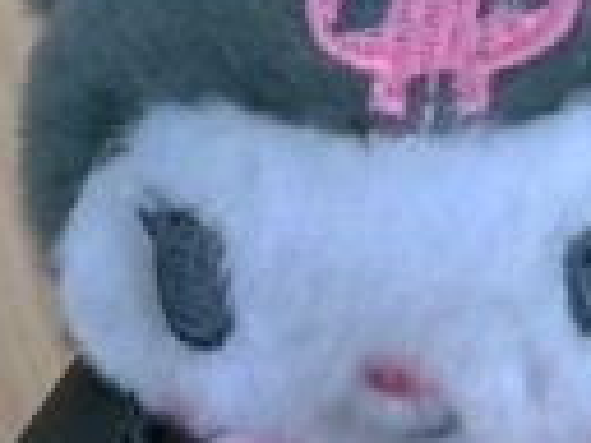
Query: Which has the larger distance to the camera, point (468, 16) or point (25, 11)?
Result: point (25, 11)
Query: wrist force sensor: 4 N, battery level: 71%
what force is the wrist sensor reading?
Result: the wrist force sensor reads 4 N.
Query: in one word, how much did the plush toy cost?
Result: unknown
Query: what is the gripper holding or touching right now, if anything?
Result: can't tell, no gripper clearly visible
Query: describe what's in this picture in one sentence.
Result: a blurry close-up of a plush toy with a fuzzy white face, dark embroidered eyes, a small pink nose and a dark grey hood with a pink skull-like design on it.
